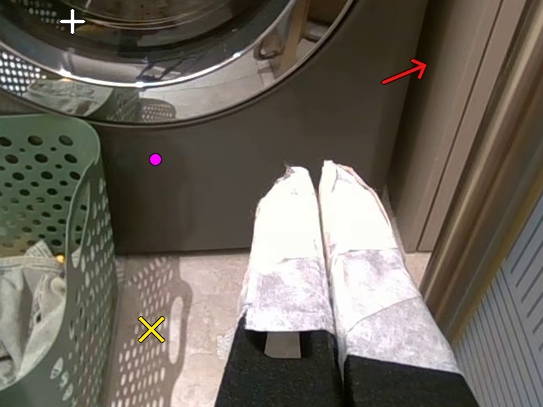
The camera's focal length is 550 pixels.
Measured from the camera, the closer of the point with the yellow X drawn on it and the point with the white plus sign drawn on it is the point with the white plus sign drawn on it.
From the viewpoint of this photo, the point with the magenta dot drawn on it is 27.9 inches away.
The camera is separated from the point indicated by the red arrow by 27.7 inches.
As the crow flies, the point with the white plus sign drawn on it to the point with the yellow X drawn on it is 17.2 inches.
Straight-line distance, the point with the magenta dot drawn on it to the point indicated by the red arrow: 14.4 inches.
